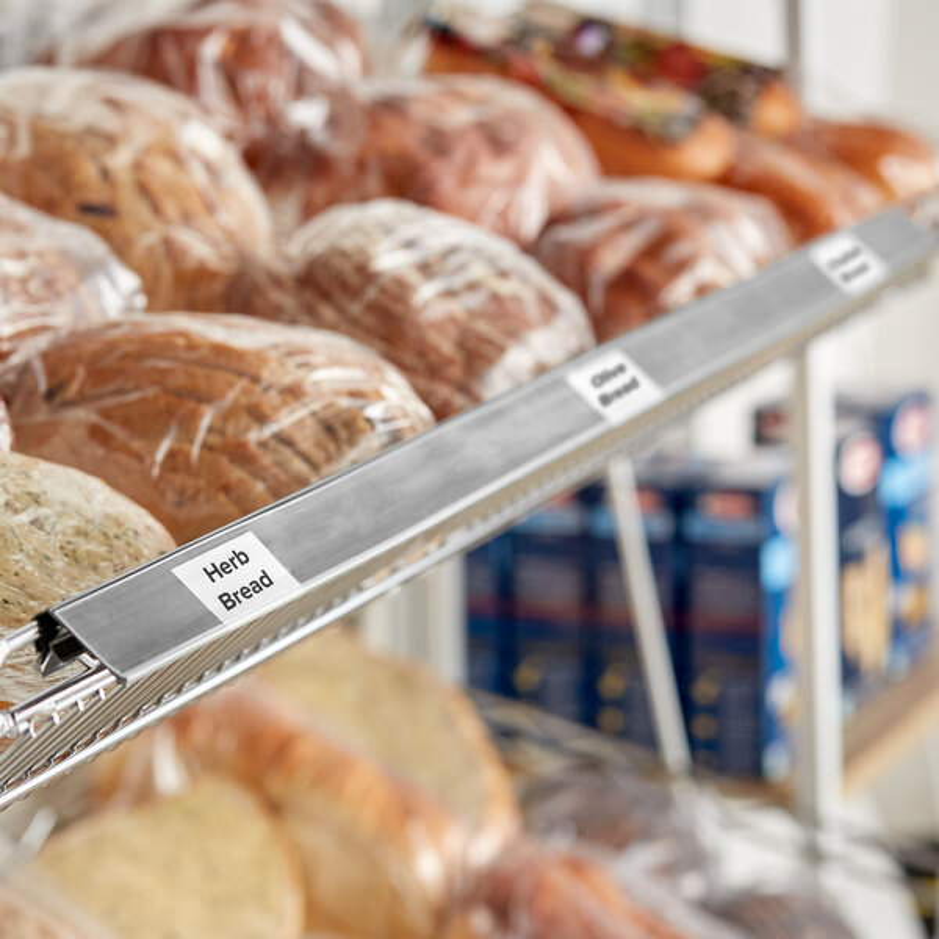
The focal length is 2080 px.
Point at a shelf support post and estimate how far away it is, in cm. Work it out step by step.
Pixel: (819, 589)
Opposite edges: (814, 340), (819, 823)
Span in pixels = sqrt((819 - 814)^2 + (823 - 340)^2) = 483 px
Real span ≈ 31.6 cm
Distance from the camera = focal length * real span / span in pixels = 2080 * 31.6 / 483 = 136.1 cm
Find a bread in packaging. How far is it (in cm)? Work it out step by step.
Pixel: (346, 780)
Opposite edges: (183, 711), (503, 845)
Span in pixels = sqrt((503 - 183)^2 + (845 - 711)^2) = 347 px
Real span ≈ 22.0 cm
Distance from the camera = focal length * real span / span in pixels = 2080 * 22.0 / 347 = 131.9 cm
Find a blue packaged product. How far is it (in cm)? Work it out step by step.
Pixel: (741, 617)
Opposite edges: (741, 467), (741, 773)
Span in pixels = 773 - 467 = 306 px
Real span ≈ 22.6 cm
Distance from the camera = focal length * real span / span in pixels = 2080 * 22.6 / 306 = 153.6 cm
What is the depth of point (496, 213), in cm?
97.1
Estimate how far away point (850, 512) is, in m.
1.629
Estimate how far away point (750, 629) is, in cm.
151.6
